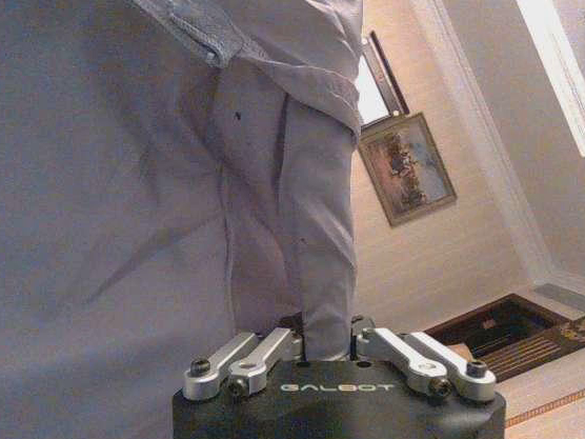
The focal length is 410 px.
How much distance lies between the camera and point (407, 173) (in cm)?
358.0

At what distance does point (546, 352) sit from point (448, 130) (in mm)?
1950

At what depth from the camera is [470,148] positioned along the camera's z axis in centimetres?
354.8

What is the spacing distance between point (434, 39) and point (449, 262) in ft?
6.370

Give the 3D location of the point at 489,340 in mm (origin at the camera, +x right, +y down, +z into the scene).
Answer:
(1672, 1027, 3404)

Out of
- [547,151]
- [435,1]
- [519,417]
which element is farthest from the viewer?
[435,1]

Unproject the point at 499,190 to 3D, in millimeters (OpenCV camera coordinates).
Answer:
(1805, -257, 3543)

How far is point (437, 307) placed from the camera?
3.626m

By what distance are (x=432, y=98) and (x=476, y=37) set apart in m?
0.565

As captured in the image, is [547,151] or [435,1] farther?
[435,1]

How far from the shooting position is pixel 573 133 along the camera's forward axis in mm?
2518

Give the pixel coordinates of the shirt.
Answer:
(324, 292)

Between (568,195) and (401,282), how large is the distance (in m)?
1.459

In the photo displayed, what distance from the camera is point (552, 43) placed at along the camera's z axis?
2.480 meters

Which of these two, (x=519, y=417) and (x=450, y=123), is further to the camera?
(x=450, y=123)

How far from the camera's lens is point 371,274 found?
3.650 metres

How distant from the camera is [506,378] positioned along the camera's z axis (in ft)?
7.876

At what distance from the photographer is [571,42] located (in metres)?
2.401
